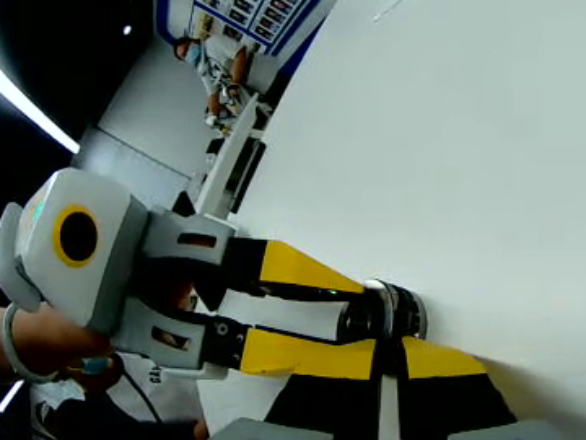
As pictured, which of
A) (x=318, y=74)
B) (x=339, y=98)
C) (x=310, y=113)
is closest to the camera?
(x=339, y=98)

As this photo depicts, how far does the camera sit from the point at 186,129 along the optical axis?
4225 millimetres

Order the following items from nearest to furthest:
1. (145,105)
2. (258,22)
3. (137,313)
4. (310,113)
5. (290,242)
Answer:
(137,313) → (290,242) → (310,113) → (258,22) → (145,105)

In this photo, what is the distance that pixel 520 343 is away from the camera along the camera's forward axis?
0.292ft

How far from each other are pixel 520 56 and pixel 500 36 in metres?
0.029

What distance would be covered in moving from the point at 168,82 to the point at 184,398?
13.960ft

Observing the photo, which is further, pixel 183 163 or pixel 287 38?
pixel 183 163

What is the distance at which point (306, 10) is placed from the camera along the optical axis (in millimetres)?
2578

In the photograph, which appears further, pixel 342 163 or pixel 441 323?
pixel 342 163

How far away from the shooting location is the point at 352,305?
14.5 cm

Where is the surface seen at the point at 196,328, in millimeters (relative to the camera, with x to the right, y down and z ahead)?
(-47, 50, 151)

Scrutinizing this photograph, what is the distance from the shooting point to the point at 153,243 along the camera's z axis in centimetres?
17.8

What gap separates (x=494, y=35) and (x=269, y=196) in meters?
0.364

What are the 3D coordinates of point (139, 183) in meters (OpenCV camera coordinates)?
(-2.041, -0.404, 4.187)

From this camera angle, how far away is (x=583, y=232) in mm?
79

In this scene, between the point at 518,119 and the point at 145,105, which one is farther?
the point at 145,105

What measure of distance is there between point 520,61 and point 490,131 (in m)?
0.043

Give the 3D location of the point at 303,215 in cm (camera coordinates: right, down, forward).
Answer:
(1.0, -0.4, 32.2)

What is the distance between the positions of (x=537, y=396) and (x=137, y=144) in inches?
184.67

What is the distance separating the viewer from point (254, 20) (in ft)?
9.722

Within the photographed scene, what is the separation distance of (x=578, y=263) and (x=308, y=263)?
0.107 metres

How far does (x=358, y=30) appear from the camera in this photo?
45.0cm

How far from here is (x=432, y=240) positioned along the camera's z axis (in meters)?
0.149
